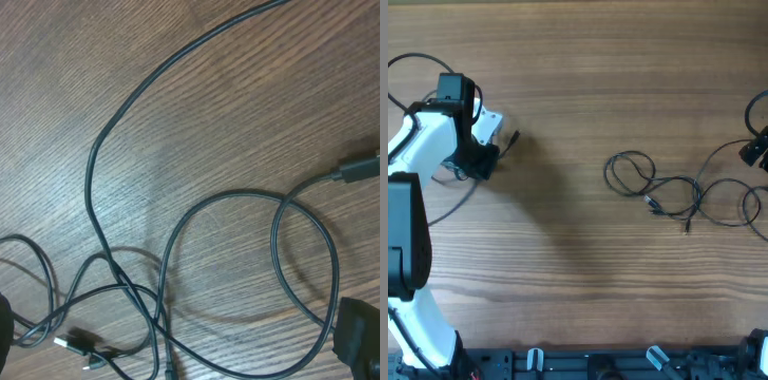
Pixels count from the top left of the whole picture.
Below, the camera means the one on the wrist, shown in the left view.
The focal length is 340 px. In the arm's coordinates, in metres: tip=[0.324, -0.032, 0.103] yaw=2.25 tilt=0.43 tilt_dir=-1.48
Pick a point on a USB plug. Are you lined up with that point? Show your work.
USB plug: pixel (372, 166)
Where the gripper would land: (250, 213)
Gap right in the picture ≈ 0.060 m
Gap up in the picture ≈ 0.031 m
Picture right, in the arm's axes = (cos(yaw), sin(yaw)) = (cos(2.25), sin(2.25)) = (-0.628, 0.778)
Picture up, in the arm's axes = (-sin(yaw), cos(yaw)) = (-0.778, -0.628)
Move = gap right × picture right + gap up × picture up = 0.060 × (-0.628, 0.778) + 0.031 × (-0.778, -0.628) = (-0.062, 0.027) m
New position = tip + move = (0.324, -0.032) + (-0.062, 0.027) = (0.262, -0.005) m
Length of the move = √((-0.062)² + 0.027²) = 0.068 m
Lined up (within 0.02 m)? 0.068 ≥ 0.02, so no
